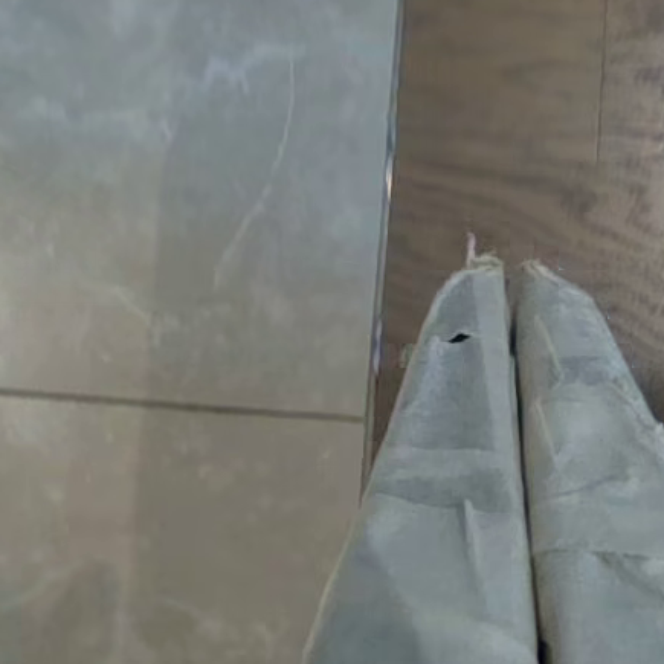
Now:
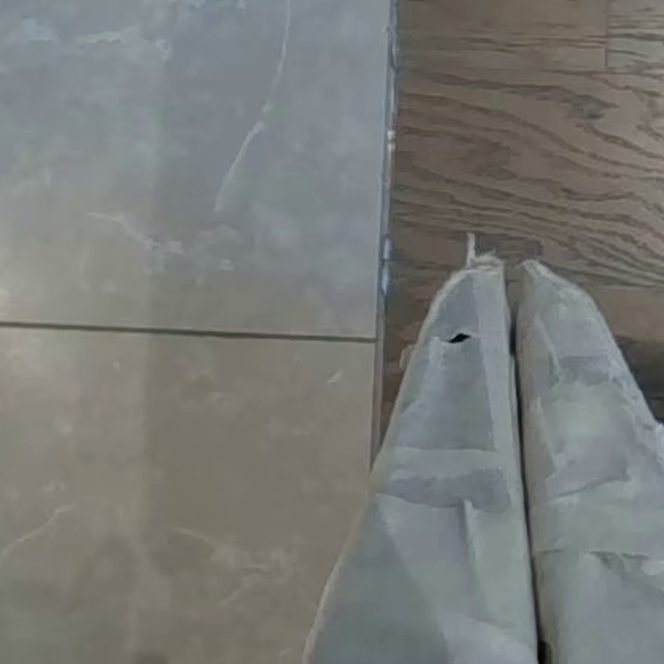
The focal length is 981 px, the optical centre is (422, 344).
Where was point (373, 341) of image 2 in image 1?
[362, 420]
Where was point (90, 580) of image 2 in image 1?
[75, 648]
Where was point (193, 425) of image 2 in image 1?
[183, 497]
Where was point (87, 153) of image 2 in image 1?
[90, 227]
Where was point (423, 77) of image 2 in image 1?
[419, 164]
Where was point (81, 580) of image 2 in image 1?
[66, 648]
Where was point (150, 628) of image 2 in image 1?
out of view
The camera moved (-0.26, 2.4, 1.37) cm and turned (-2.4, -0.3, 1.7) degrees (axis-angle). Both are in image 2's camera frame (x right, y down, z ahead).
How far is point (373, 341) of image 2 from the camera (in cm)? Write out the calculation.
In image 1: (362, 420)
Lens distortion: small
Corrected for the turn = (362, 420) rotated by (2.4, 0.3, -1.7) degrees = (369, 380)
Shift in y = 380 − 341 = 39 px
Pixels from centre = 380 − 344 = 36 px
Depth = (focal length × move down − pixels from centre × move ahead) ÷ shift = (981 × 2.4 − 36 × 1.37) ÷ 39 = (2354.4 − 49.32) ÷ 39 = 2305.08 ÷ 39 = 59.1 cm
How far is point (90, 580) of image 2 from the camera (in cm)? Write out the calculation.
In image 1: (75, 648)
Lens distortion: small
Corrected for the turn = (75, 648) rotated by (2.4, 0.3, -1.7) degrees = (93, 613)
Shift in y = 613 − 580 = 33 px
Pixels from centre = 613 − 344 = 269 px
Depth = (focal length × move down − pixels from centre × move ahead) ÷ shift = (981 × 2.4 − 269 × 1.37) ÷ 33 = (2354.4 − 368.53) ÷ 33 = 1985.87 ÷ 33 = 60.2 cm
